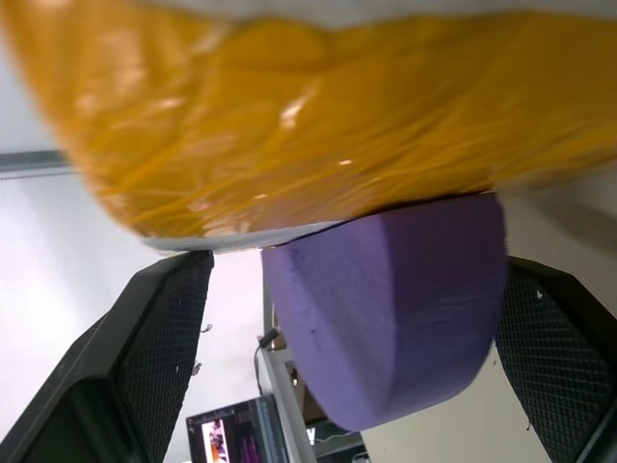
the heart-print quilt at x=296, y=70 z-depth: No heart-print quilt in view.
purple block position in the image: x=386, y=308
